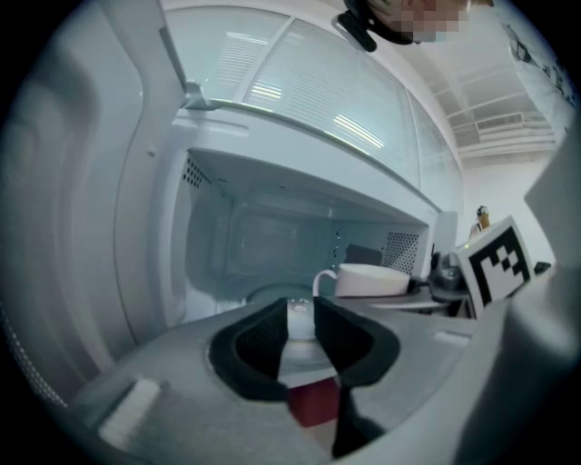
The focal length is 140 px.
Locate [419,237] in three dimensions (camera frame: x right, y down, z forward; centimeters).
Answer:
(24.8, 1.2, 21.3)

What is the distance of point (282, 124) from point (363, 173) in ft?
0.291

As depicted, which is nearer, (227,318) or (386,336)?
(386,336)

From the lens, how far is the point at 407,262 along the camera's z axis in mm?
229

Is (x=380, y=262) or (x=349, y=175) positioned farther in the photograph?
(x=380, y=262)

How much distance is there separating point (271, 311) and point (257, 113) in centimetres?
14.2

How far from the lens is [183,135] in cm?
6.6

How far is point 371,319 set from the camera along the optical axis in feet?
0.203

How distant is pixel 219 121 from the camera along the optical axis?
73mm

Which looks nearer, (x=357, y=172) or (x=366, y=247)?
(x=357, y=172)

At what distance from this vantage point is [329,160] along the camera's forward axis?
10.8cm

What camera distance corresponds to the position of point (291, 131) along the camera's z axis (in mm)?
92

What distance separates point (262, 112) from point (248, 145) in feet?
0.099

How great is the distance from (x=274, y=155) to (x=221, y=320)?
0.112 meters

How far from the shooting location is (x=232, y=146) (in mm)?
80

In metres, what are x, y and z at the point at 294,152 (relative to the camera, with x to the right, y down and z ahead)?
(0.001, -0.061, 0.096)

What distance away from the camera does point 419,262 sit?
207mm
